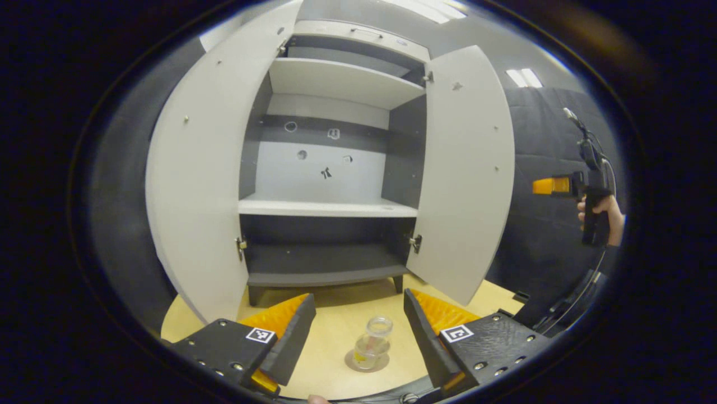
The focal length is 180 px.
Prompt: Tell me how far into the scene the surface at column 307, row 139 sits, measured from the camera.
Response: ~0.580 metres

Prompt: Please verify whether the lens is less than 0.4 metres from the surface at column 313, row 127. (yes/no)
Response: No

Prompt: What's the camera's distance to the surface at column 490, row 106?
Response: ~0.240 metres

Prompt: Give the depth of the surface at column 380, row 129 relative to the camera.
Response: ~0.653 metres

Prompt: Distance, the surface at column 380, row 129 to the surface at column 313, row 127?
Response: ~0.260 metres

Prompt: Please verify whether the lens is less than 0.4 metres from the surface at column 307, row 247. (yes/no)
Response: No

